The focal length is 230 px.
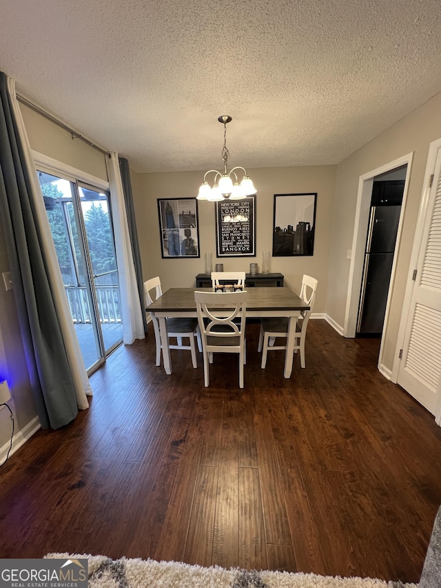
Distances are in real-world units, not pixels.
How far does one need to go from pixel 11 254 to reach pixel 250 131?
243 cm

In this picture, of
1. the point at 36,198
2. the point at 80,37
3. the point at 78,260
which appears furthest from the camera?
the point at 78,260

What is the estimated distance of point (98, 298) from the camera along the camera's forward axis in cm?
318

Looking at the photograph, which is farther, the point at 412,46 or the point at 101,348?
the point at 101,348

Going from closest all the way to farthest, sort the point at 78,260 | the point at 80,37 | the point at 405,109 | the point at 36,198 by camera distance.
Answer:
the point at 80,37
the point at 36,198
the point at 405,109
the point at 78,260

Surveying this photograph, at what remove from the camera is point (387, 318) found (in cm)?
245

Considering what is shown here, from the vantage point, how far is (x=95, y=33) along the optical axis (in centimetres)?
124

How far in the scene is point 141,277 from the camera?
3605mm

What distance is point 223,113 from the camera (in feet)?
6.76

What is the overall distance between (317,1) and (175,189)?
3106mm

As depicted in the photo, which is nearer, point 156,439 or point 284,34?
point 284,34

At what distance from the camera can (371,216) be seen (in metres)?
2.96

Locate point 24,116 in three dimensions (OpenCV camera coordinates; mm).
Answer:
(-1518, -1376, 1792)

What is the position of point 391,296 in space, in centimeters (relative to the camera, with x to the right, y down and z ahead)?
(176, 3, 238)

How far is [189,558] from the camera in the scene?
1085mm

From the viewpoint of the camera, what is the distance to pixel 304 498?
133 centimetres

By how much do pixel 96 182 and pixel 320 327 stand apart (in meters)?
3.76

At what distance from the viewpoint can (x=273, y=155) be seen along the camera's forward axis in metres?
3.20

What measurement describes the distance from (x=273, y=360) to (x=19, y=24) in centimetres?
318

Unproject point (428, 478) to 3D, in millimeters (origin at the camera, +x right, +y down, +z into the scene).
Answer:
(1285, 1134, 1427)

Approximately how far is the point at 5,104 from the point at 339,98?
7.95 feet

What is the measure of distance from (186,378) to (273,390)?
917mm
